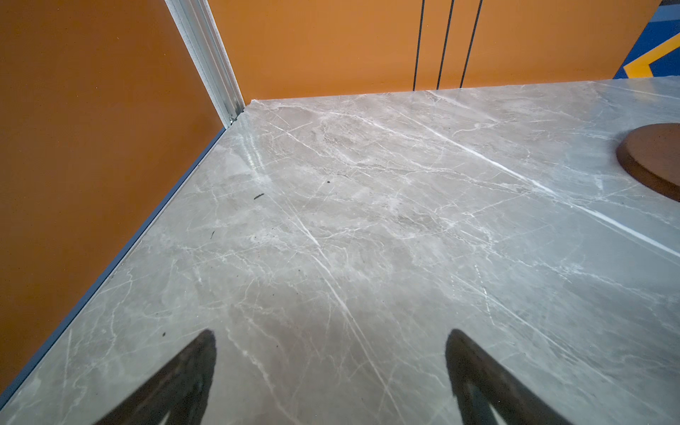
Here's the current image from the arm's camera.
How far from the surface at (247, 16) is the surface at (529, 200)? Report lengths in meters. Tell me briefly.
Straight line: 0.444 meters.
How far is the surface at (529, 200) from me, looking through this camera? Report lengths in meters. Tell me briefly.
It's 0.210 meters away.
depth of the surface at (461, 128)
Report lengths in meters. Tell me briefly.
The camera is 0.296 meters from the surface at (461, 128).
